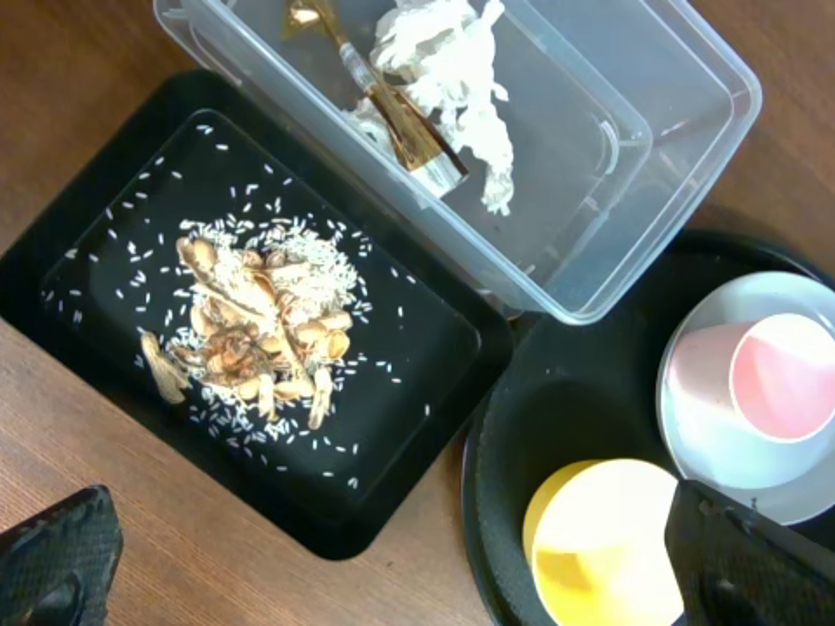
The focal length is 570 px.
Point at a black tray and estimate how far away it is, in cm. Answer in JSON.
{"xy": [159, 179], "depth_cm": 36.2}
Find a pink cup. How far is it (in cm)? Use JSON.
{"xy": [757, 371], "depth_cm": 33.4}
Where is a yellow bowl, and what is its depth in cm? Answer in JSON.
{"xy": [595, 519], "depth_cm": 40.5}
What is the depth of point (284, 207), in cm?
37.4
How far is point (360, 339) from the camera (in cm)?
38.3
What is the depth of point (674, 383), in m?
0.40
